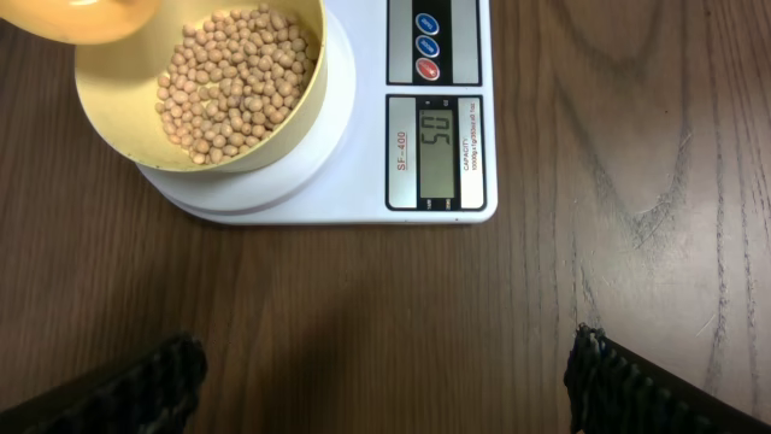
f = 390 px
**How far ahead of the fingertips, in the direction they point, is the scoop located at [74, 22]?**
The gripper's remaining advance to be level with the scoop located at [74, 22] is 90 mm.

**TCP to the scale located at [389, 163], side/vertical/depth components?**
In the end effector's own frame, reaching the scale located at [389, 163] takes a move of 1 mm right, 4 mm up and 136 mm forward.

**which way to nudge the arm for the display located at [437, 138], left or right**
Relative to my fingers, the display located at [437, 138] is on my right.

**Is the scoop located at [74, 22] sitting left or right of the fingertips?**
Relative to the end effector, the scoop located at [74, 22] falls on the left.

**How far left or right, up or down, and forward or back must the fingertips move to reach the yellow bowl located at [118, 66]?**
From the current fingertip position, the yellow bowl located at [118, 66] is reached by moving 134 mm left, 55 mm up and 135 mm forward.

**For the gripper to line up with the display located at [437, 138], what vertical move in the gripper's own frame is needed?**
According to the wrist camera, the display located at [437, 138] sits relative to the claw's center line at 16 mm up.

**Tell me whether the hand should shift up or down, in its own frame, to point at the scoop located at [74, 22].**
To aim directly at the scoop located at [74, 22], the end effector must shift, in its own frame, up.

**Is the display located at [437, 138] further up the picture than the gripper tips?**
Yes.

